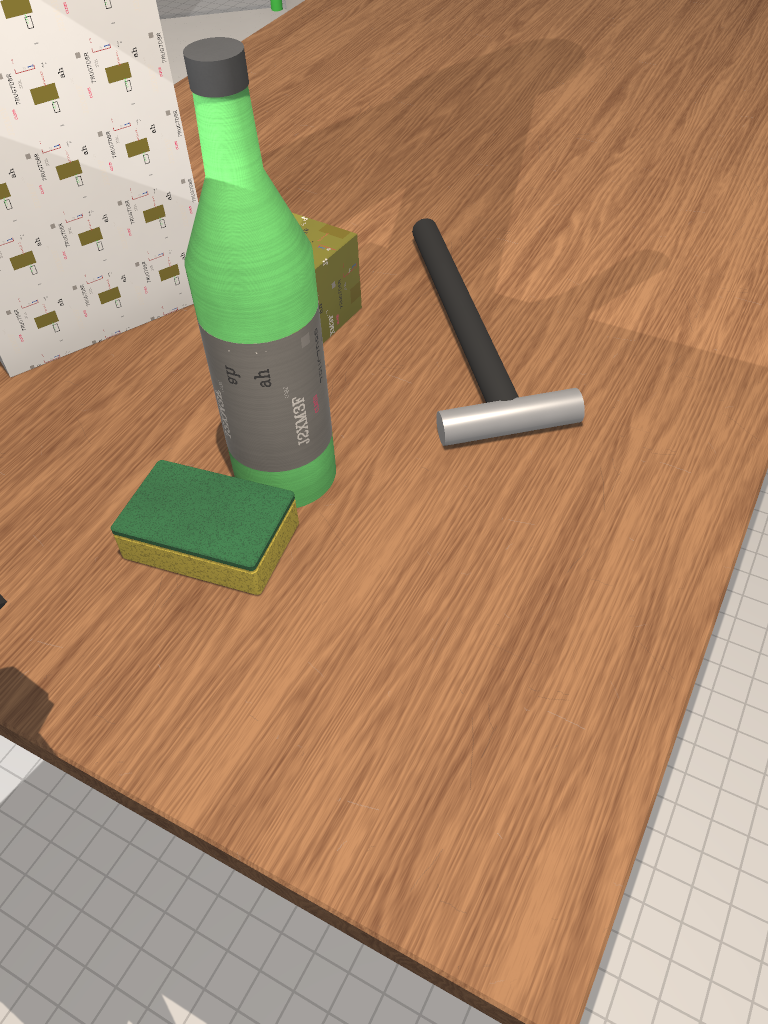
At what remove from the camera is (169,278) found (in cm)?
76.5

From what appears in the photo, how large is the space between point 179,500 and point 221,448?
0.091 metres

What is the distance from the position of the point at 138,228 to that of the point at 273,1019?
94.3 cm

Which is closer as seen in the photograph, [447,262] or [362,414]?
[362,414]

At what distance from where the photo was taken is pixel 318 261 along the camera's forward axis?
701mm

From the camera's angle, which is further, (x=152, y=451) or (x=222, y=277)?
(x=152, y=451)

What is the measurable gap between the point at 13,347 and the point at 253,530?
0.307 m

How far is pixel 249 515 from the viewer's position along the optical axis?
579 millimetres

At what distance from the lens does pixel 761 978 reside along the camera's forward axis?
1.089 metres

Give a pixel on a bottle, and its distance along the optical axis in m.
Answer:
[255,292], 0.487 m

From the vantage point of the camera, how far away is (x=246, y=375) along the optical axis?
532mm

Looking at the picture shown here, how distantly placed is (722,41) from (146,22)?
861 millimetres

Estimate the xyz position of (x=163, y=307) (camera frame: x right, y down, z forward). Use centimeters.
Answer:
(-19.9, -18.5, 78.0)

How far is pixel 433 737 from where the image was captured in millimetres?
505

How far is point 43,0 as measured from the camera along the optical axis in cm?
57.8

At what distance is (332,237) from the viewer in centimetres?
72.4

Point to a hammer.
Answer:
(485, 363)

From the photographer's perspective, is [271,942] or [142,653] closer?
[142,653]

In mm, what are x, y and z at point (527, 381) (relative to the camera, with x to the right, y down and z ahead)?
(118, -108, 710)
